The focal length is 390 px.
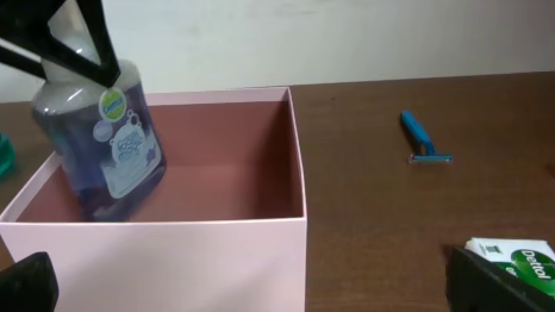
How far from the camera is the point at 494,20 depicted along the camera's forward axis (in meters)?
0.59

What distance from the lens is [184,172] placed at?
42.7 centimetres

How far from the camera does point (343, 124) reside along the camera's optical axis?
51.1 cm

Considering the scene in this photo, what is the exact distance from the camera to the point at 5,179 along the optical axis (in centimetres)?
42.0

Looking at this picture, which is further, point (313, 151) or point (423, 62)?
point (423, 62)

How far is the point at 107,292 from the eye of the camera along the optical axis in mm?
262

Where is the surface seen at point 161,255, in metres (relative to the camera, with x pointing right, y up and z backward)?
(-0.072, -0.062, -0.238)

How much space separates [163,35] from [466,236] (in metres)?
0.47

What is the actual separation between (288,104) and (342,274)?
159 millimetres

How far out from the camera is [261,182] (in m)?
0.41

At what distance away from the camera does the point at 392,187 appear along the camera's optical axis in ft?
1.31

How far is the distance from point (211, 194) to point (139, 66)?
1.014ft

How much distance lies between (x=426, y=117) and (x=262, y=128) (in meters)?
0.24

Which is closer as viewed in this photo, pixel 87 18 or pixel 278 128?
pixel 87 18

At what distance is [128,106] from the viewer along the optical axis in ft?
0.89

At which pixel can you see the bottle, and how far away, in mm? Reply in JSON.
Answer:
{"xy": [98, 145], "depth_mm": 259}

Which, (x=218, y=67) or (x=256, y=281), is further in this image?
(x=218, y=67)

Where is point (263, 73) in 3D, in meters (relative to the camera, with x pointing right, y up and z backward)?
(-0.023, 0.133, -0.613)
